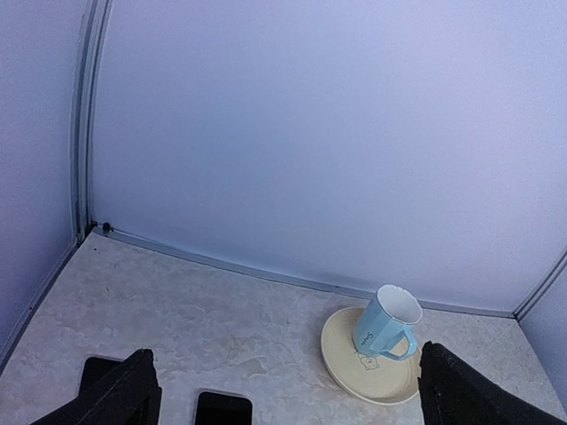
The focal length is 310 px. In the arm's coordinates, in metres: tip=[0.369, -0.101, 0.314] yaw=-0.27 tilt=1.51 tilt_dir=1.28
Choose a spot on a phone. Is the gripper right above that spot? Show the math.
Phone: pixel (217, 409)
Spot straight below the gripper: below the picture
Error right in the picture ~ 0.013 m
Error up in the picture ~ 0.110 m
Picture right, in the arm's axes = (cos(yaw), sin(yaw)) = (cos(-0.27), sin(-0.27)) = (0.964, -0.267)
Picture up, in the arm's axes = (-sin(yaw), cos(yaw)) = (0.267, 0.964)
Move = error right * picture right + error up * picture up = 0.013 * (0.964, -0.267) + 0.110 * (0.267, 0.964) = (0.042, 0.103) m
Goal = tip + move = (0.369, -0.101) + (0.042, 0.103) = (0.411, 0.002) m
Length of the move = sqrt(0.042**2 + 0.103**2) = 0.111 m
Lined up (within 0.02 m)? 0.111 >= 0.02, so no
